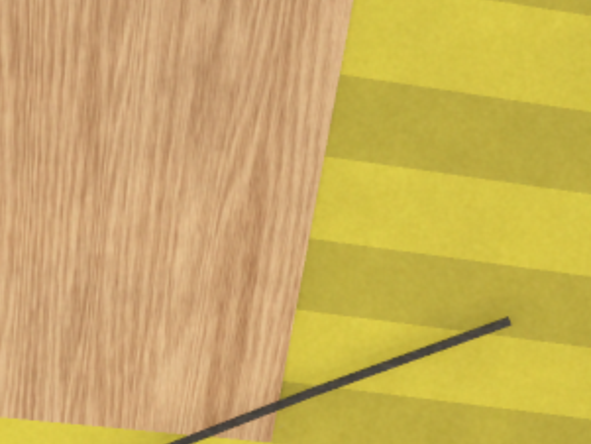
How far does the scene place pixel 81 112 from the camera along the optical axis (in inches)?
13.97

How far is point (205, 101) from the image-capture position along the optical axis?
356 mm

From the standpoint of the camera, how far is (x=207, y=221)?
37.6 centimetres

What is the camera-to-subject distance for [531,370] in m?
0.415

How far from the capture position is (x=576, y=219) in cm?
38.8

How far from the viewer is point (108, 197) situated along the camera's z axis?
36.9 cm
